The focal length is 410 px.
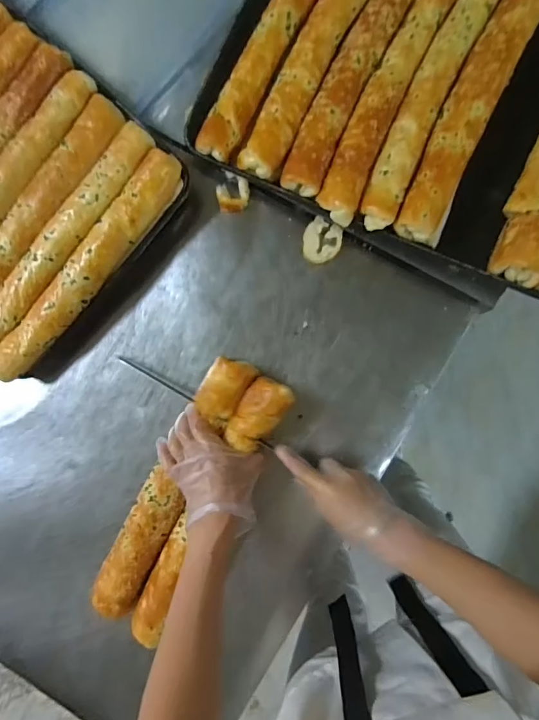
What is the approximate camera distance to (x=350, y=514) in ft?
1.578

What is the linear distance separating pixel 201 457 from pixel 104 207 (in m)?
0.355

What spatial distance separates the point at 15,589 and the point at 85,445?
0.770 ft

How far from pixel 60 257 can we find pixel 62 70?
0.250 m

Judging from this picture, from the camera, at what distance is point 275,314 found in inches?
23.22

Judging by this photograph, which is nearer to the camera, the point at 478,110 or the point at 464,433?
the point at 478,110

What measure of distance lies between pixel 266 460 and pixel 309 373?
141mm

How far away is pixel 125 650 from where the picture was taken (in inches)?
23.91

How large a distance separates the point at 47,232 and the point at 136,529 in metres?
0.412

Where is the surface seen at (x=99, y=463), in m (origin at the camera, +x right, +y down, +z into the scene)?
(-0.252, 0.153, 0.611)

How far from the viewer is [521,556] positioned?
125.3cm

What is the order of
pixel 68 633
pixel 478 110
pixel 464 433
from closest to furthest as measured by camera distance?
pixel 478 110 → pixel 68 633 → pixel 464 433

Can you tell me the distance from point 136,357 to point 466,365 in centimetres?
105.5

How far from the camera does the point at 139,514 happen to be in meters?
0.542

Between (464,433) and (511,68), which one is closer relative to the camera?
(511,68)

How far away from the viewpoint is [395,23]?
1.776 ft

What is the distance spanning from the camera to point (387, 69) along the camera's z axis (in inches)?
20.99

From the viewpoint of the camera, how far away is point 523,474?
1.268 m

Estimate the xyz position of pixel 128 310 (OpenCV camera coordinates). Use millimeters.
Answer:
(-210, -73, 616)

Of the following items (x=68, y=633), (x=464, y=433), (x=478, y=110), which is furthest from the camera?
(x=464, y=433)

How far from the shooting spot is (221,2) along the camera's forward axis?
0.616 metres

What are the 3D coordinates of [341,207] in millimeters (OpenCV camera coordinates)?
(92, -195, 530)

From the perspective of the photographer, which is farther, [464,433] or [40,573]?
[464,433]
